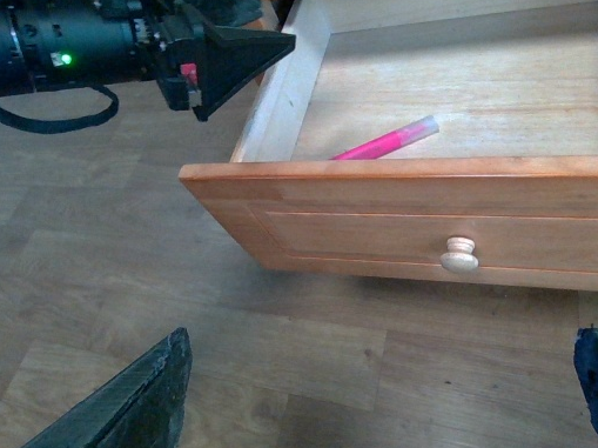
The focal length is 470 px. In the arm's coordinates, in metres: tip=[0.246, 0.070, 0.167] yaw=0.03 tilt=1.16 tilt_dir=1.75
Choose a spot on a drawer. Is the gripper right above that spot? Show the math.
Drawer: pixel (560, 69)
Spot straight below the gripper: below the image
Gap right in the image ≈ 0.128 m
Gap up in the image ≈ 0.313 m
Image right, in the arm's axes = (cos(yaw), sin(yaw)) = (cos(0.03), sin(0.03)) = (1.000, 0.030)
Image up, in the arm's axes = (-sin(yaw), cos(yaw)) = (-0.030, 1.000)
Move = gap right × image right + gap up × image up = 0.128 × (1.000, 0.030) + 0.313 × (-0.030, 1.000) = (0.119, 0.317) m
Goal = tip + move = (0.246, 0.070) + (0.119, 0.317) = (0.365, 0.387) m
Distance to move = √(0.119² + 0.317²) = 0.339 m
Lined up (within 0.02 m)? 0.339 ≥ 0.02, so no
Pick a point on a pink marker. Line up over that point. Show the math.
Pink marker: pixel (396, 140)
Spot straight below the gripper: below the image
Gap right in the image ≈ -0.019 m
Gap up in the image ≈ 0.264 m
Image right, in the arm's axes = (cos(yaw), sin(yaw)) = (cos(0.03), sin(0.03)) = (1.000, 0.030)
Image up, in the arm's axes = (-sin(yaw), cos(yaw)) = (-0.030, 1.000)
Move = gap right × image right + gap up × image up = -0.019 × (1.000, 0.030) + 0.264 × (-0.030, 1.000) = (-0.027, 0.263) m
Goal = tip + move = (0.246, 0.070) + (-0.027, 0.263) = (0.219, 0.333) m
Distance to move = √((-0.027)² + 0.263²) = 0.264 m
Lined up before moving (within 0.02 m)? 0.264 ≥ 0.02, so no
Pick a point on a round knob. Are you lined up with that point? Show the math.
Round knob: pixel (458, 259)
Spot straight below the gripper: below the image
Gap right in the image ≈ 0.018 m
Gap up in the image ≈ 0.120 m
Image right, in the arm's axes = (cos(yaw), sin(yaw)) = (cos(0.03), sin(0.03)) = (1.000, 0.030)
Image up, in the arm's axes = (-sin(yaw), cos(yaw)) = (-0.030, 1.000)
Move = gap right × image right + gap up × image up = 0.018 × (1.000, 0.030) + 0.120 × (-0.030, 1.000) = (0.014, 0.121) m
Goal = tip + move = (0.246, 0.070) + (0.014, 0.121) = (0.260, 0.191) m
Distance to move = √(0.014² + 0.121²) = 0.122 m
Lined up (within 0.02 m)? 0.122 ≥ 0.02, so no
